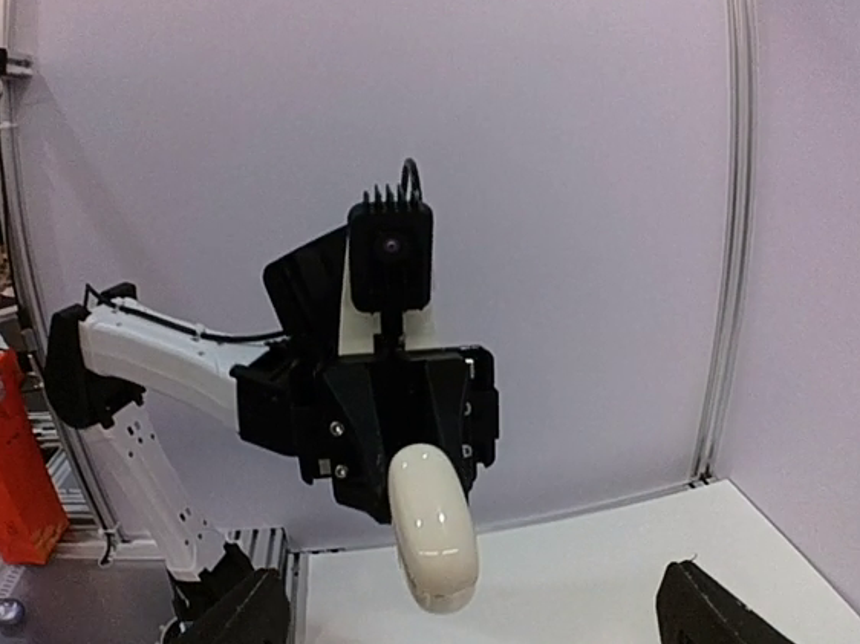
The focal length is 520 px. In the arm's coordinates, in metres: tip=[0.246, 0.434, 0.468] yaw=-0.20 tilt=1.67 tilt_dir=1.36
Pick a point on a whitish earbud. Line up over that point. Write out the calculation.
Whitish earbud: pixel (429, 508)
Going straight down, the gripper lands: below the image
Offset right in the image: about -0.012 m
Offset up in the image: about 0.046 m
Image right, in the arm's axes = (cos(yaw), sin(yaw)) = (cos(-0.20), sin(-0.20)) = (0.980, -0.199)
Image up, in the arm's axes = (-sin(yaw), cos(yaw)) = (0.199, 0.980)
Move = offset right * image right + offset up * image up = -0.012 * (0.980, -0.199) + 0.046 * (0.199, 0.980) = (-0.003, 0.047) m
Target = tip + move = (0.246, 0.434) + (-0.003, 0.047) = (0.243, 0.481) m
Distance to move = sqrt((-0.003)^2 + 0.047^2) = 0.047 m
Lined up already (within 0.02 m)? 0.047 >= 0.02, so no
